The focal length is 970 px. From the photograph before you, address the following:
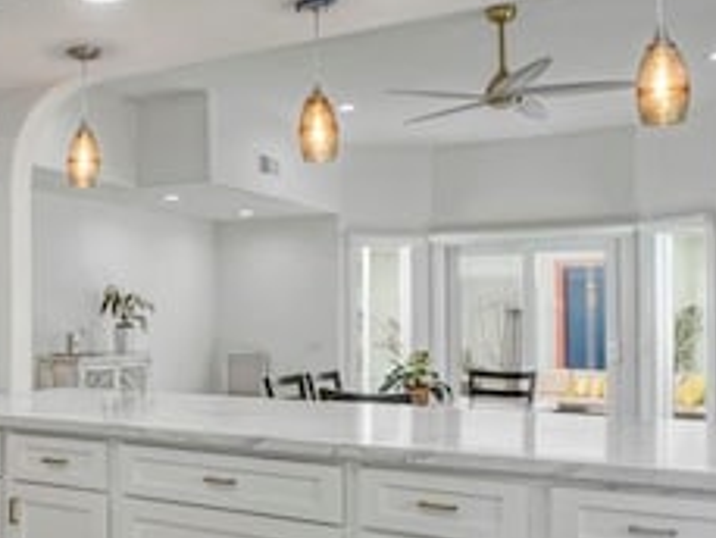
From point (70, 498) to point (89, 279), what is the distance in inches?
170

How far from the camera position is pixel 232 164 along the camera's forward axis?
6364 mm

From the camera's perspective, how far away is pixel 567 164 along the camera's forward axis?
7876 mm

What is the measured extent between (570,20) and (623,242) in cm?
301

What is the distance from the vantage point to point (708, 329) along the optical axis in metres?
7.25

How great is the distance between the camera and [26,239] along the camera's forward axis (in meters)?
4.01

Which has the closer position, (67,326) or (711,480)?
(711,480)

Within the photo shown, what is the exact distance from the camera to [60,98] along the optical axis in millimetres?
3869

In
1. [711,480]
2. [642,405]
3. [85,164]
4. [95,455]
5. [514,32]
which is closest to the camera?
[711,480]

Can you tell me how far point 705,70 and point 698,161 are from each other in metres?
1.36

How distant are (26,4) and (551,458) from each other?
75.6 inches

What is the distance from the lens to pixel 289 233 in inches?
331

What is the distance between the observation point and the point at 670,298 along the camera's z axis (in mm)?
7641

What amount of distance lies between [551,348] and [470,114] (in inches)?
85.7

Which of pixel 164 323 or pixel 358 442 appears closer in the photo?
pixel 358 442

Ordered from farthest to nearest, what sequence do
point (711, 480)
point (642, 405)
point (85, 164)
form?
point (642, 405) → point (85, 164) → point (711, 480)

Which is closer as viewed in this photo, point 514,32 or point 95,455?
point 95,455

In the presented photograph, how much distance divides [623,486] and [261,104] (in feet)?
15.7

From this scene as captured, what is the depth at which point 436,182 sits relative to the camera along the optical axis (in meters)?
8.26

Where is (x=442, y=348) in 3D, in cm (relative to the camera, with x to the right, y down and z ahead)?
(61, 65, 825)

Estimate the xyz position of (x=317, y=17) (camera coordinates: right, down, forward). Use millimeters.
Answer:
(-147, -788, 3160)

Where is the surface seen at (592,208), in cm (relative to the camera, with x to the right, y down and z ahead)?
(160, -43, 777)

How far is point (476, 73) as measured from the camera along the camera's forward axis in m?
6.01
